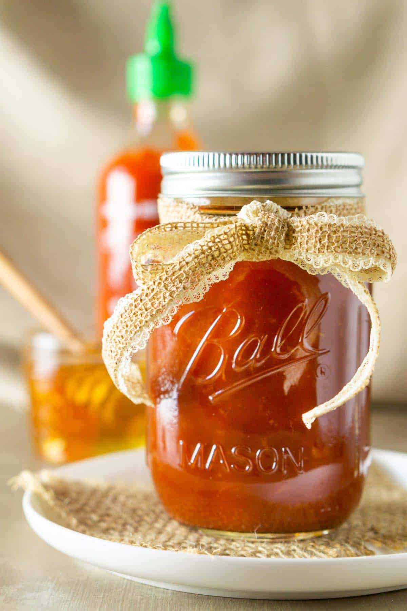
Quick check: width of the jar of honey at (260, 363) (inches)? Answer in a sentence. It measures about 2.9 inches.
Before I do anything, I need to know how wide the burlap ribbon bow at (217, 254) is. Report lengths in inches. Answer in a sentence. My estimate is 3.7 inches.
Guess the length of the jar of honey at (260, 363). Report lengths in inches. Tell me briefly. close to 5.3 inches
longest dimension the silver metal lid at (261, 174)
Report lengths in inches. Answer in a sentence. It comes to about 2.7 inches.
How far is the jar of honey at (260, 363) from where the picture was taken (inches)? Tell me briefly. Roughly 16.2 inches.
